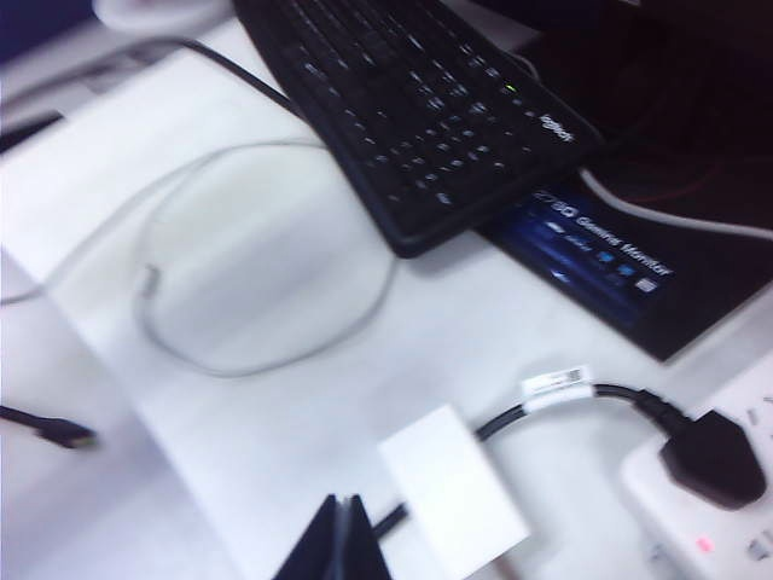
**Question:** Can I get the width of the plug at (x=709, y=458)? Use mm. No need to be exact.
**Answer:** 33 millimetres.

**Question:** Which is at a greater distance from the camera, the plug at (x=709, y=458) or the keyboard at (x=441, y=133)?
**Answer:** The keyboard.

